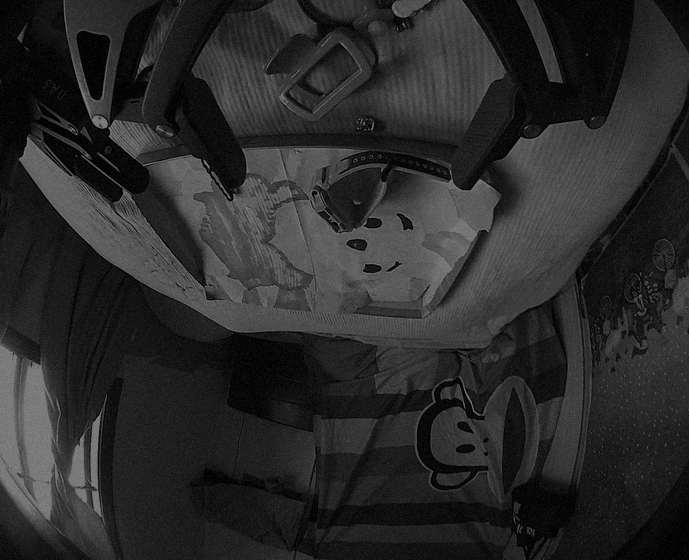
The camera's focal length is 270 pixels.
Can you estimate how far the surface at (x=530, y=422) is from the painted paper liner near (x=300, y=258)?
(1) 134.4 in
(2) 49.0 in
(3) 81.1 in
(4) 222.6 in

(2)

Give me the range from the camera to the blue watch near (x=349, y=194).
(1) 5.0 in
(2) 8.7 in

(2)

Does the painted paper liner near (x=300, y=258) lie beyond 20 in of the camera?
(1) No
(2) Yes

(1)

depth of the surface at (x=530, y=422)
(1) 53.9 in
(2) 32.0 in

(2)

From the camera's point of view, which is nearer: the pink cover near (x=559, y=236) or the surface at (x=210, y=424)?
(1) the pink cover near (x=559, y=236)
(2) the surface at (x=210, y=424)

(1)

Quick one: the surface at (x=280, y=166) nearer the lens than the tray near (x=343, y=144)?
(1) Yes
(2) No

(2)

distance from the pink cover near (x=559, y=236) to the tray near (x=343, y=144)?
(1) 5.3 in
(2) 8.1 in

(2)

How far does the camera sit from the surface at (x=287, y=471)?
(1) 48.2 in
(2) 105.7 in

(1)

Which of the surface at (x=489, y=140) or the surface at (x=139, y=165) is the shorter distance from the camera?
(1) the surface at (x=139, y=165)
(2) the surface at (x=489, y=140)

(2)

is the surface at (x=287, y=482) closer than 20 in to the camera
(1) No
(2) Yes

(1)

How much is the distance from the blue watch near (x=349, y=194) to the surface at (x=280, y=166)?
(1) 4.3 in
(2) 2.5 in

(2)

